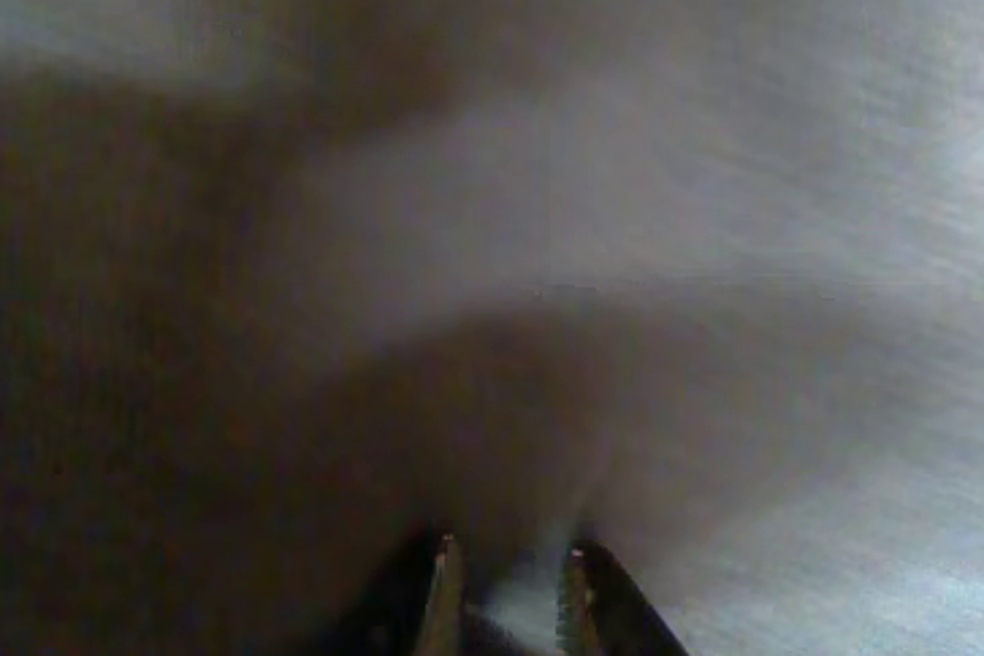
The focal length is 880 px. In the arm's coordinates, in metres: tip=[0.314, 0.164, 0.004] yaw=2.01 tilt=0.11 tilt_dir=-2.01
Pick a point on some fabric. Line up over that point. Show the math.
Fabric: pixel (684, 169)
Where the gripper would land: (514, 516)
Gap right in the picture ≈ 0.017 m
Gap up in the picture ≈ 0.043 m
Picture right, in the arm's axes = (cos(yaw), sin(yaw)) = (cos(2.01), sin(2.01)) = (-0.425, 0.905)
Picture up, in the arm's axes = (-sin(yaw), cos(yaw)) = (-0.905, -0.425)
Move = gap right × picture right + gap up × picture up = 0.017 × (-0.425, 0.905) + 0.043 × (-0.905, -0.425) = (-0.046, -0.003) m
Target = tip + move = (0.314, 0.164) + (-0.046, -0.003) = (0.268, 0.161) m
Distance to move = √((-0.046)² + (-0.003)²) = 0.046 m
Lined up before moving (within 0.02 m)? 0.046 ≥ 0.02, so no
